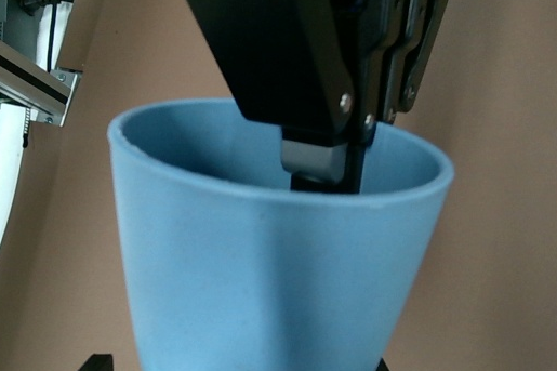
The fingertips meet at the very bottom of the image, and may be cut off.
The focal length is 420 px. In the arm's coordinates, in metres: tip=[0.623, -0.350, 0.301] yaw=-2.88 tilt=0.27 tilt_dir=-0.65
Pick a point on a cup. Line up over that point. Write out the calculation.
Cup: at (273, 301)
Where the gripper would land: (238, 365)
Error right in the picture ≈ 0.024 m
Error up in the picture ≈ 0.031 m
Picture right, in the arm's axes = (cos(yaw), sin(yaw)) = (cos(-2.88), sin(-2.88)) = (-0.966, -0.259)
Picture up, in the arm's axes = (-sin(yaw), cos(yaw)) = (0.259, -0.966)
Move = error right * picture right + error up * picture up = 0.024 * (-0.966, -0.259) + 0.031 * (0.259, -0.966) = (-0.015, -0.036) m
Goal = tip + move = (0.623, -0.350) + (-0.015, -0.036) = (0.608, -0.386) m
Distance to move = sqrt((-0.015)^2 + (-0.036)^2) = 0.039 m
Lined up before the move (within 0.02 m)? 0.039 >= 0.02, so no
